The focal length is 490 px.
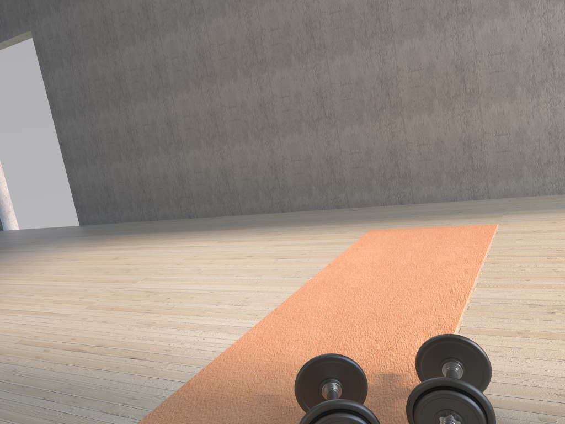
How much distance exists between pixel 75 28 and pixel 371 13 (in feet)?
9.59

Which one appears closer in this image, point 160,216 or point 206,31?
point 206,31

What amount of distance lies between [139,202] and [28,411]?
3.44 meters

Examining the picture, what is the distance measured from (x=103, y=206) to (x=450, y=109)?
3.55 m

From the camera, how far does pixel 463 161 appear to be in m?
3.27

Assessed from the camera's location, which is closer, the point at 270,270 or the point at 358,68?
the point at 270,270

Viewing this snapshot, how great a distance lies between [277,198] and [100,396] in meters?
2.66

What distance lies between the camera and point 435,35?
125 inches

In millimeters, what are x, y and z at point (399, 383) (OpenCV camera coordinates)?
(312, 457, 1307)

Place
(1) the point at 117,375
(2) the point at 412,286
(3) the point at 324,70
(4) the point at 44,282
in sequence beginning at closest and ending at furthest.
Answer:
(1) the point at 117,375
(2) the point at 412,286
(4) the point at 44,282
(3) the point at 324,70

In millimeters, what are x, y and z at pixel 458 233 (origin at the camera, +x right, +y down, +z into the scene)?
(933, 112, 2589)

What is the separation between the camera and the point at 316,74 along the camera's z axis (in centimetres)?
362

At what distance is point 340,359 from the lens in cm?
115

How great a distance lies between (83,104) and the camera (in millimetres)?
4860

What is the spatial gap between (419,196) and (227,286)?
1721mm

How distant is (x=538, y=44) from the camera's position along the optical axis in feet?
9.55

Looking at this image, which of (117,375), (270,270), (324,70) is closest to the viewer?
(117,375)

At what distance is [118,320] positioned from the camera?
217 centimetres

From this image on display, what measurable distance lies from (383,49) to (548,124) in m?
1.15

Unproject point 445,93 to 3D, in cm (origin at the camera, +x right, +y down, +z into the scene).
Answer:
(107, -78, 322)

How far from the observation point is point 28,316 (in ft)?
8.05

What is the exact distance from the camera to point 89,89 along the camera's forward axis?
15.7 feet

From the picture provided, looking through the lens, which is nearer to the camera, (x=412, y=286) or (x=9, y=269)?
(x=412, y=286)
